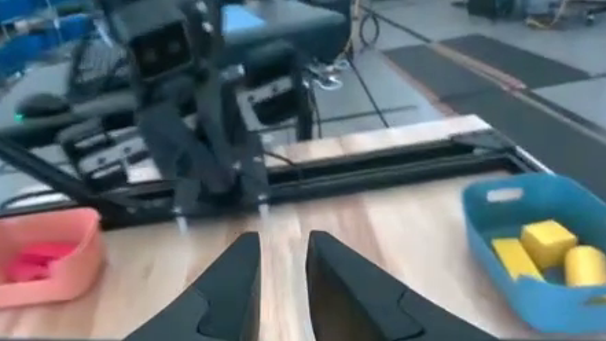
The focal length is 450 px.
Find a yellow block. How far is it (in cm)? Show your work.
Position in the image: (546, 239)
Endpoints: (537, 223), (562, 260)
Apparent size = sqrt((562 - 537)^2 + (260 - 223)^2) = 45 px
Actual size ≈ 3.8 cm
Distance = focal length * actual size / apparent size = 450 * 3.8 / 45 = 38.0 cm
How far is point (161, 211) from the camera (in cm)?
57.7
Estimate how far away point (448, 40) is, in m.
4.18
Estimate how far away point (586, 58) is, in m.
3.24
